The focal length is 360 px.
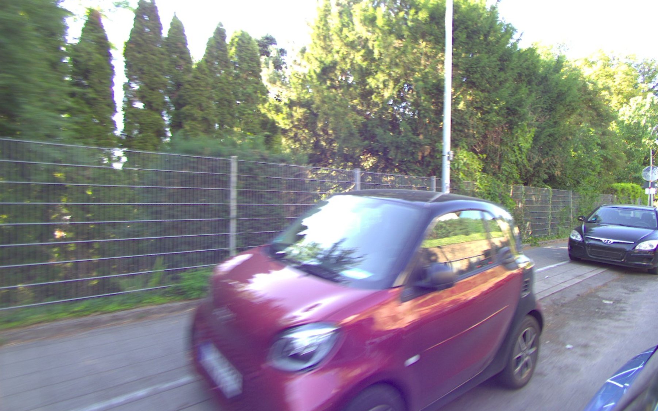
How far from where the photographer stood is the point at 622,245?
26.1ft

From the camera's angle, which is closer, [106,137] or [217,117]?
[106,137]

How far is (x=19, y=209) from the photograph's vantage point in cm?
697

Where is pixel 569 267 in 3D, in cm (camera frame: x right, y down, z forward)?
(523, 130, 789)

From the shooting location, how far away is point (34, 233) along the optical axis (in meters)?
7.22

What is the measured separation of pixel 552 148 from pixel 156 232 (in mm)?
13425

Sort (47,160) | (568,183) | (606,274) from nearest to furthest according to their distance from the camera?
(47,160)
(606,274)
(568,183)

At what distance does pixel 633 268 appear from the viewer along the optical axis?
330 inches

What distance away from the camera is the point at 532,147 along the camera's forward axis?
38.7 feet

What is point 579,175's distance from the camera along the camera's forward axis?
619 inches

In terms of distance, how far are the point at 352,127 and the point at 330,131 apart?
2.24 metres

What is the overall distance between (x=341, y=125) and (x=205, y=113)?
3.20 meters

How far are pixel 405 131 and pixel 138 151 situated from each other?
6178mm

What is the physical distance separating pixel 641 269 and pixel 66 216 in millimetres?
12555

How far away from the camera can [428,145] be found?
838 cm

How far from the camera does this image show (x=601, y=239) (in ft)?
27.4

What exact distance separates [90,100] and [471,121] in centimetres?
872

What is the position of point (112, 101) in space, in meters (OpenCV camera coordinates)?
(-4.79, -2.21, 7.97)

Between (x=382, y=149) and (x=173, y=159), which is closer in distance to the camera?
(x=173, y=159)

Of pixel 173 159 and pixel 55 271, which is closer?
pixel 173 159

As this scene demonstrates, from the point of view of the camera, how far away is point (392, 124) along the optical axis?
404 inches

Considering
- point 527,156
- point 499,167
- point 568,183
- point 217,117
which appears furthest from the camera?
point 568,183

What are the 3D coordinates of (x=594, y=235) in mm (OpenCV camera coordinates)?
(6164, 663, 8416)
